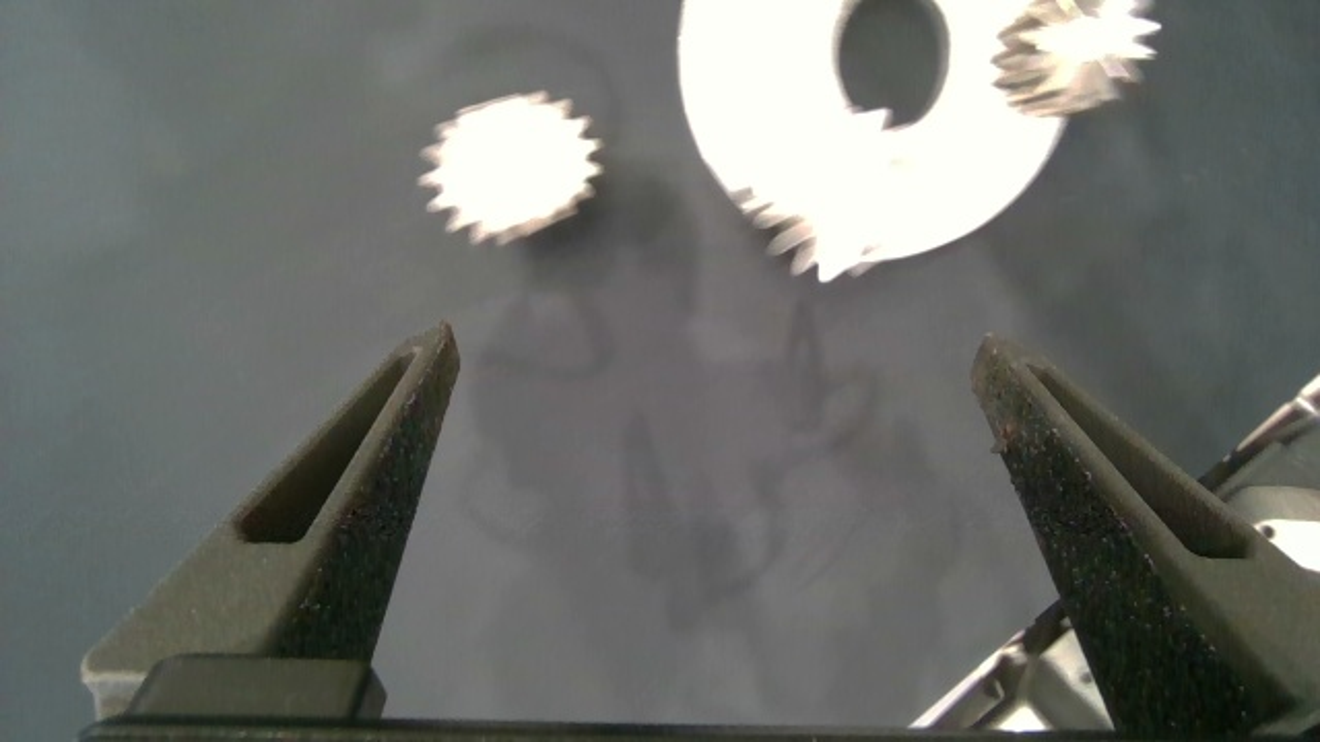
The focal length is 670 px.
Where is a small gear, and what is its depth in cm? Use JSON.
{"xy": [516, 172], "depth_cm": 20.9}
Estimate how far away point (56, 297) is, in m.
0.223
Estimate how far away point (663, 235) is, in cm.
24.2
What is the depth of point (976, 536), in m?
0.286
